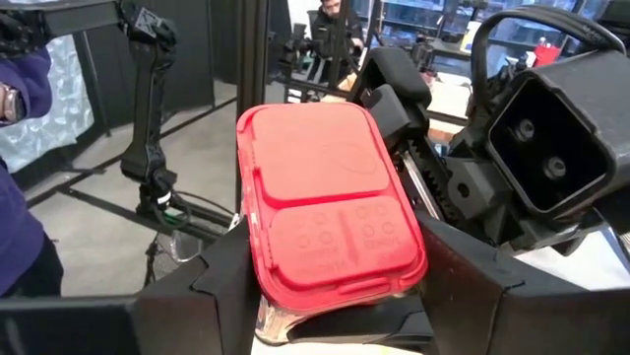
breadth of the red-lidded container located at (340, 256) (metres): 0.045
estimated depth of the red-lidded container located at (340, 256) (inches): 3.1
